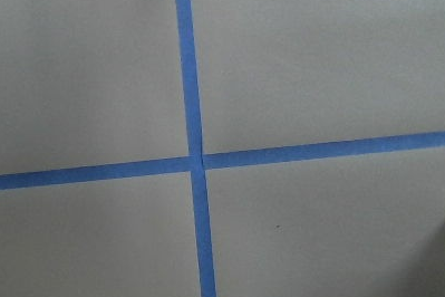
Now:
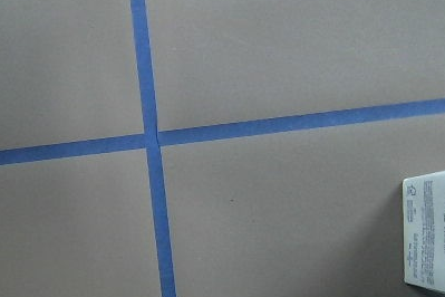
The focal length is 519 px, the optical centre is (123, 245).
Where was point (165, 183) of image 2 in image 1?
[209, 207]
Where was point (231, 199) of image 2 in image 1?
[277, 225]
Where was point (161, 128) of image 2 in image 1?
[206, 152]
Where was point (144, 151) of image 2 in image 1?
[188, 174]
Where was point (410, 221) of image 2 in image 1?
out of view
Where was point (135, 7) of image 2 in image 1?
[182, 28]
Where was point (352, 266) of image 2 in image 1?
[402, 296]
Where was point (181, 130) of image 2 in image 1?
[226, 153]
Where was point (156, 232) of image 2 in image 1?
[199, 258]
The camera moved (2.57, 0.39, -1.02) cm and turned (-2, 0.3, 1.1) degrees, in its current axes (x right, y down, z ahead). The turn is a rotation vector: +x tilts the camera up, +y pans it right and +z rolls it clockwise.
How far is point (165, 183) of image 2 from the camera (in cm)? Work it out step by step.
In image 1: (209, 207)
Lens distortion: small
Corrected for the turn = (209, 207) rotated by (2, -0.3, -1.1) degrees = (206, 187)
Disparity in x = 206 − 165 = 41 px
Pixels from centre = 206 − 123 = 83 px
Depth = (focal length × move right − pixels from centre × move ahead) / disparity = (519 × 2.57 − 83 × (-1.02)) / 41 = (1333.83 − (-84.66)) / 41 = 1418.49 / 41 = 34.6 cm
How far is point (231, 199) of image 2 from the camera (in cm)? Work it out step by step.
In image 1: (277, 225)
Lens distortion: small
Corrected for the turn = (277, 225) rotated by (2, -0.3, -1.1) degrees = (274, 204)
Disparity in x = 274 − 231 = 43 px
Pixels from centre = 274 − 123 = 151 px
Depth = (focal length × move right − pixels from centre × move ahead) / disparity = (519 × 2.57 − 151 × (-1.02)) / 43 = (1333.83 − (-154.02)) / 43 = 1487.85 / 43 = 34.6 cm
